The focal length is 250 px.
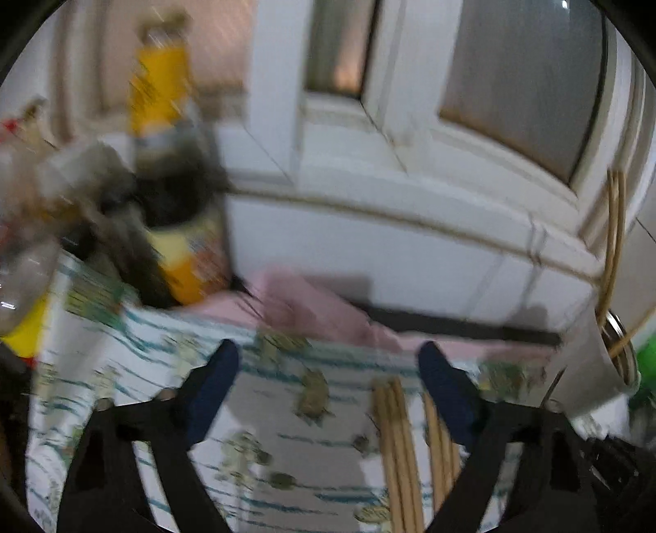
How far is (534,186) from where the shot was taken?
20.0 cm

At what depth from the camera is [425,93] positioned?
137mm

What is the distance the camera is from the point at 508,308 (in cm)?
23.2

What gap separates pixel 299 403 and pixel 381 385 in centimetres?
6.5

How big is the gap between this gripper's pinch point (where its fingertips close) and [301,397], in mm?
73

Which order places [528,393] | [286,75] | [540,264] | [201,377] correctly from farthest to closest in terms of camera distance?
[540,264] > [528,393] > [286,75] > [201,377]

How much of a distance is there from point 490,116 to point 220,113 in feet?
0.86

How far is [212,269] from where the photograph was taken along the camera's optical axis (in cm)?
18.9

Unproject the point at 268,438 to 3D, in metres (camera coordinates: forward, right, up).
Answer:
(0.146, -0.041, -0.116)

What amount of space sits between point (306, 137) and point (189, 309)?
6.35 inches

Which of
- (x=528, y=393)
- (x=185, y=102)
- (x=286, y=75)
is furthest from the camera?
(x=528, y=393)

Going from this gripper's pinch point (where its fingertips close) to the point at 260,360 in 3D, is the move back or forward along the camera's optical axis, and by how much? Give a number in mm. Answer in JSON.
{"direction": "forward", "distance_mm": 46}

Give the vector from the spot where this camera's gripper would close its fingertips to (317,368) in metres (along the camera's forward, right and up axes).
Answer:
(0.053, -0.007, -0.037)

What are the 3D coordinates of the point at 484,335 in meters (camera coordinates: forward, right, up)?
(0.236, 0.175, -0.069)

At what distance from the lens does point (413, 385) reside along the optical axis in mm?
184

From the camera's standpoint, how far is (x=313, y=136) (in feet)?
0.57

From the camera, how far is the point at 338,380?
18.2 centimetres

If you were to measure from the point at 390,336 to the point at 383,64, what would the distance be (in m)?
0.22

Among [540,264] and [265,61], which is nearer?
[265,61]

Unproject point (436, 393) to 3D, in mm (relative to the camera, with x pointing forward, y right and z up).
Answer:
(86, 43, -48)

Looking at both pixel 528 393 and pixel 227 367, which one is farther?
pixel 528 393

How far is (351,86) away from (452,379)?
212mm

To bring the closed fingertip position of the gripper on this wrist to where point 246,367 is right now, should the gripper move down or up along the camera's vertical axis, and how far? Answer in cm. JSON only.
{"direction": "down", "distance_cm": 3.5}

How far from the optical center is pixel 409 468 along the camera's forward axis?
0.443 ft

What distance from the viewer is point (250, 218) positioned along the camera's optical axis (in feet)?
0.66

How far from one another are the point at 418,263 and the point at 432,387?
0.14 meters

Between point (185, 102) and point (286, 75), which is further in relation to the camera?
point (286, 75)
